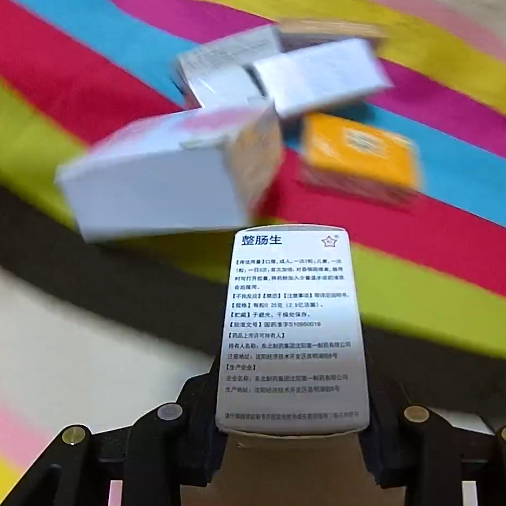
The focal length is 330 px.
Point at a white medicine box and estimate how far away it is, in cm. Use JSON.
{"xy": [291, 326], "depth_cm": 9.3}
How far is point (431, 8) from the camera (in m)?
0.17
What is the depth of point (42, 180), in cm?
12.2
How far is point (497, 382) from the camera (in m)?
0.14
